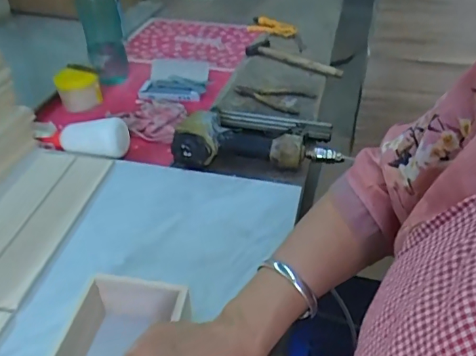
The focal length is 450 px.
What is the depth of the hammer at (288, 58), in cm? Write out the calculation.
Opposite edges: (246, 47), (343, 71)
Actual size across the line of sight ≈ 22.4 cm
Apparent size = sqrt((343 - 246)^2 + (71 - 47)^2) = 100 px
Depth = focal length * actual size / apparent size = 450 * 22.4 / 100 = 100.8 cm
